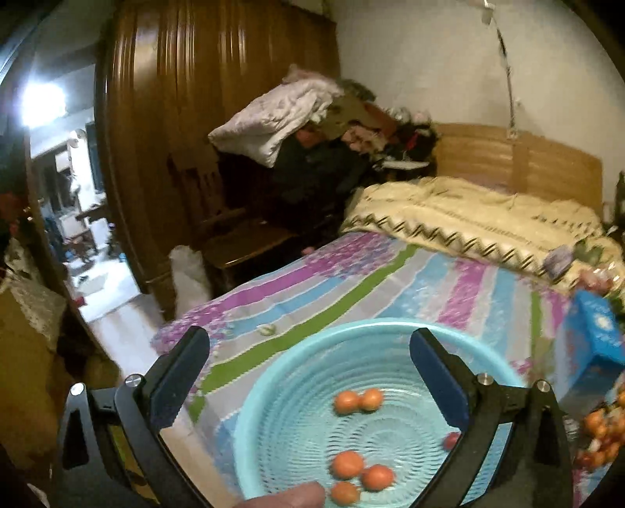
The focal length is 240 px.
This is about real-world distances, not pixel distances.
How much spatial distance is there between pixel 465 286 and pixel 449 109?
156.8cm

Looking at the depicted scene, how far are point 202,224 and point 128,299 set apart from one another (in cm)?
106.8

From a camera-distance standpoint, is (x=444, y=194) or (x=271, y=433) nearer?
(x=271, y=433)

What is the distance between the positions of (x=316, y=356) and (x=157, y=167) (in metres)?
1.238

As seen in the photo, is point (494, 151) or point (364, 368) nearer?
point (364, 368)

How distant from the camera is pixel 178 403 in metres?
0.072

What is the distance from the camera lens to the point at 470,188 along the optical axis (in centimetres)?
108.7

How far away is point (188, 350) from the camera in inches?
3.45

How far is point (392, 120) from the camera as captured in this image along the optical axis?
4.616ft

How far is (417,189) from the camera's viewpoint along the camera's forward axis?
1.132 m

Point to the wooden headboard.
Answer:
(520, 160)

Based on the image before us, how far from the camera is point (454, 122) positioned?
135.0 centimetres

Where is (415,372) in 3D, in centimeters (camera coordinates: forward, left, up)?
(33.2, -16.7, -18.1)

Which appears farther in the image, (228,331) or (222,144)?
(222,144)

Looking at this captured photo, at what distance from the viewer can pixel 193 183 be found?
1164 millimetres

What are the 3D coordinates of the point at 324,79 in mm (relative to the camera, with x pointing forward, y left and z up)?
(1282, -88, 1218)

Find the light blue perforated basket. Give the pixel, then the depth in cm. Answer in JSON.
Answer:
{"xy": [274, 375], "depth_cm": 26.0}

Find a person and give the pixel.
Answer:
(289, 498)

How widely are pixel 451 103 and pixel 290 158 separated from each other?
1.370m

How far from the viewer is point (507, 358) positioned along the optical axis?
326 millimetres
